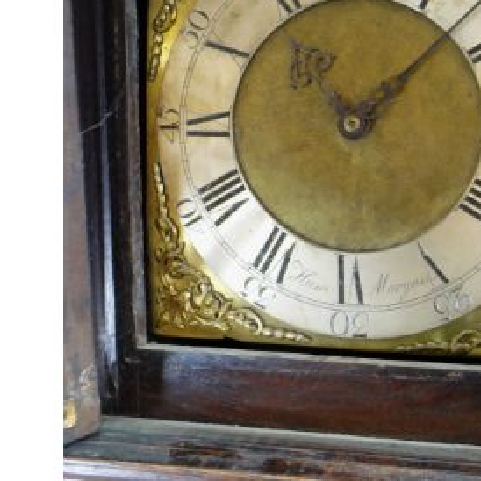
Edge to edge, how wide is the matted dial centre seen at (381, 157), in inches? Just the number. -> 6.1
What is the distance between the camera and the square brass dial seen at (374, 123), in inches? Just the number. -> 29.1
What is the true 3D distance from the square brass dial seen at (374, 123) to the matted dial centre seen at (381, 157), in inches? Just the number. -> 0.8
